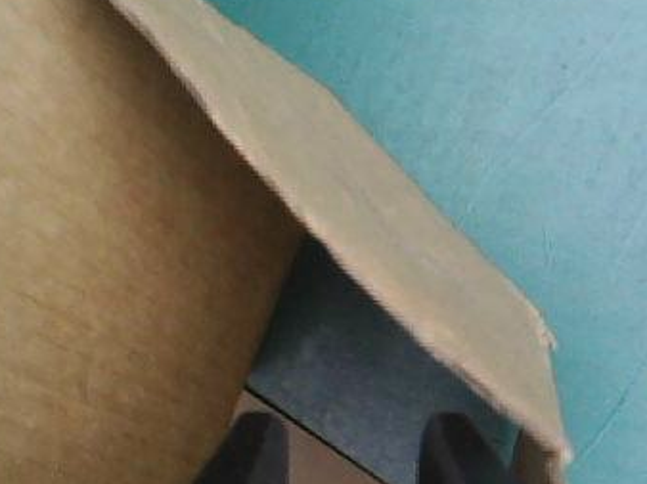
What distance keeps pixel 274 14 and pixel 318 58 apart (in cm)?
2.1

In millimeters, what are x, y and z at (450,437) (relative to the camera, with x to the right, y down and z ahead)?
(15, 23, 110)

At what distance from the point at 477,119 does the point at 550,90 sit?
2.4 cm

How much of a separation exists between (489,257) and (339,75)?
0.252ft

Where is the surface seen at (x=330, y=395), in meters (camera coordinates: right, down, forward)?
(0.002, 0.049, 0.304)

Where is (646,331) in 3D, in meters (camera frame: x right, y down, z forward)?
(0.098, 0.027, 0.287)

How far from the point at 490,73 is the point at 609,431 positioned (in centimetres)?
11.7

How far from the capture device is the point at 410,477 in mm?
298

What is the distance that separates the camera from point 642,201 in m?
0.290

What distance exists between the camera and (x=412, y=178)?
0.996 feet

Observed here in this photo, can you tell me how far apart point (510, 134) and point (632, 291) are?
61 millimetres

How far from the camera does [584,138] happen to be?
294 mm

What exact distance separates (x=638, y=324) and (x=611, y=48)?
0.086 m

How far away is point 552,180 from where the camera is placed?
0.295 metres

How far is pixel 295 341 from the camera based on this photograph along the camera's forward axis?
1.008 feet

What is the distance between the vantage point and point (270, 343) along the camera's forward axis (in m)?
0.309

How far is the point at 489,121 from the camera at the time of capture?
300mm

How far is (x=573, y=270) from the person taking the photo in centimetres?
29.2
